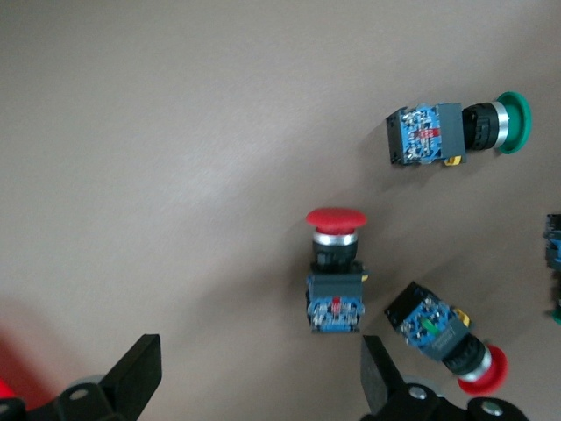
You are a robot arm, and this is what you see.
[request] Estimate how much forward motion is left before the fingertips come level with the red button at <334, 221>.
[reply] 1.8 inches
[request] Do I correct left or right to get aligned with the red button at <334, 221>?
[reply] right
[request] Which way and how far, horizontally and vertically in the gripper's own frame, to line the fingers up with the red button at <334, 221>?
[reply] 1.6 inches right; 2.1 inches up
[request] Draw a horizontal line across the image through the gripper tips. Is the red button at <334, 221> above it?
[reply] yes
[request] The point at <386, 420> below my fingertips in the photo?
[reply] yes
